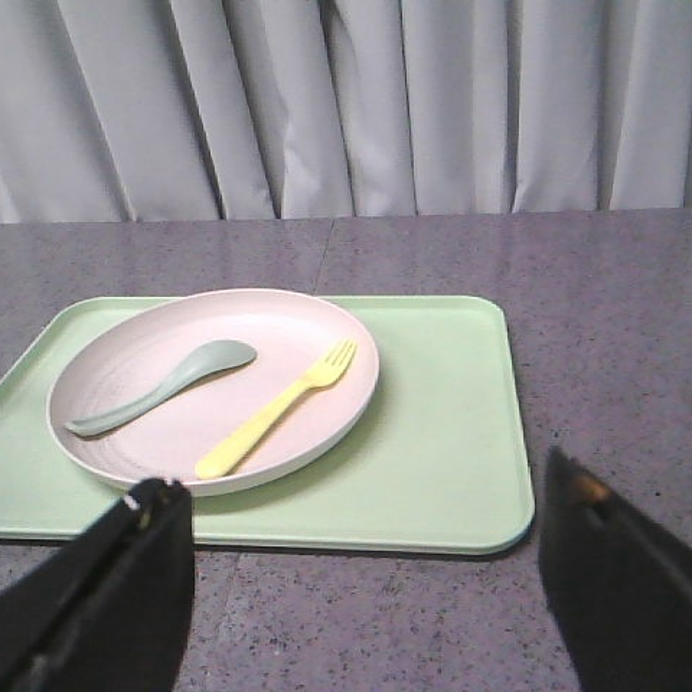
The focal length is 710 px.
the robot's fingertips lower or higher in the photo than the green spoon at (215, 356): Lower
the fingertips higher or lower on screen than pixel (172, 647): Higher
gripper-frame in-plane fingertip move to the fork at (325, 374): Left: 2.2 centimeters, then down: 14.1 centimeters
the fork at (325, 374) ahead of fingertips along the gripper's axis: 37.5 centimeters
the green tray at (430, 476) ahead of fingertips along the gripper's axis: 27.7 centimeters
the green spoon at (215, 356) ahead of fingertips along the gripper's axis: 38.9 centimeters
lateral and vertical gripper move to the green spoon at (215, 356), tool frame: Left: 10.4 centimeters, then down: 13.4 centimeters
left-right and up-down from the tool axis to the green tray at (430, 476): Right: 4.6 centimeters, then down: 16.5 centimeters
